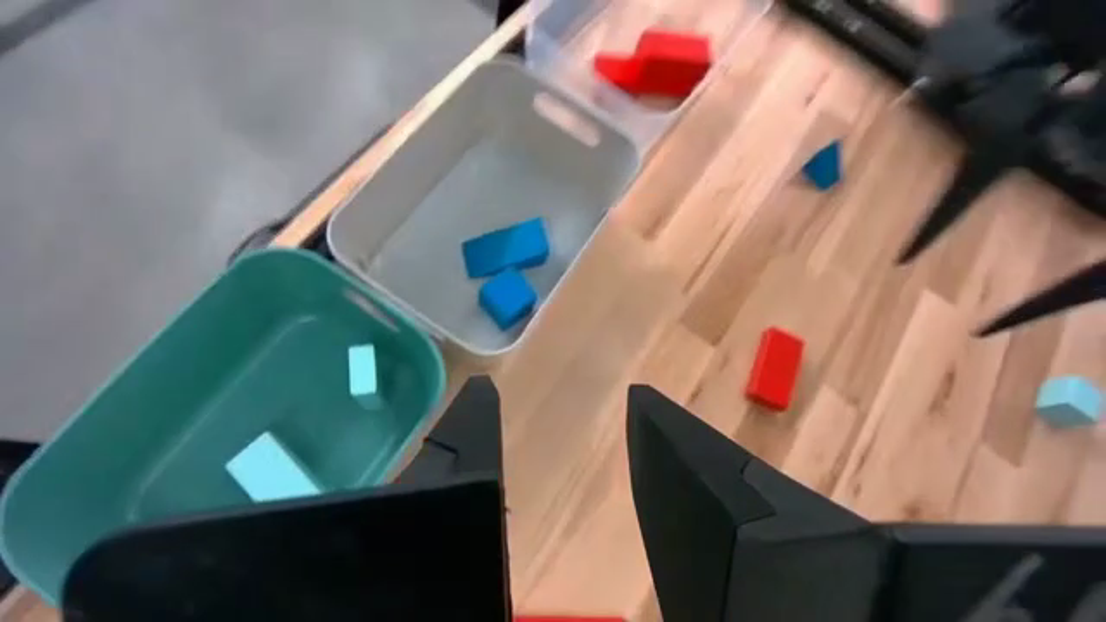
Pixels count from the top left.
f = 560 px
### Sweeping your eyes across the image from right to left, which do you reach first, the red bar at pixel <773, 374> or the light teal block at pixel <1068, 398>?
the light teal block

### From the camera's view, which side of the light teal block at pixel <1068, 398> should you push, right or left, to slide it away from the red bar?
left

